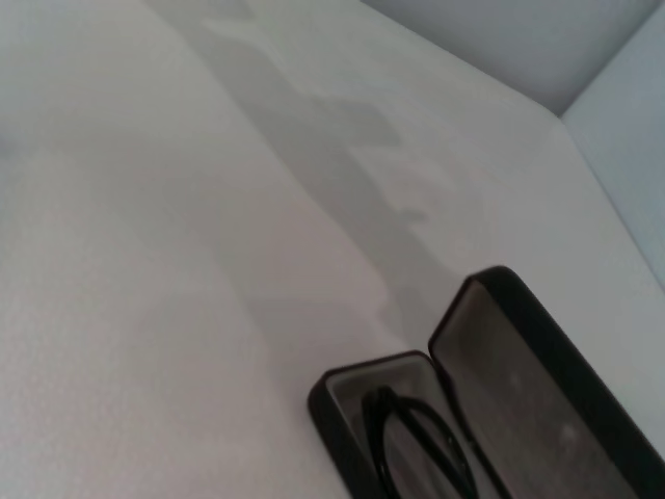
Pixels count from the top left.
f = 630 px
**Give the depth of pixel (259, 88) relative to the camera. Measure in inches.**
13.5 inches

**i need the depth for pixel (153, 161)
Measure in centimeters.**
25.8 centimeters

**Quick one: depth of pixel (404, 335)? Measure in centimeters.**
26.7 centimeters

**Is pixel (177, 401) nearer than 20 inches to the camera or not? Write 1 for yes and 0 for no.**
1

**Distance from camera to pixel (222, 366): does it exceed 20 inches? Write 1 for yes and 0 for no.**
0

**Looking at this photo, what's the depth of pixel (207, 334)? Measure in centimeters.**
21.3 centimeters

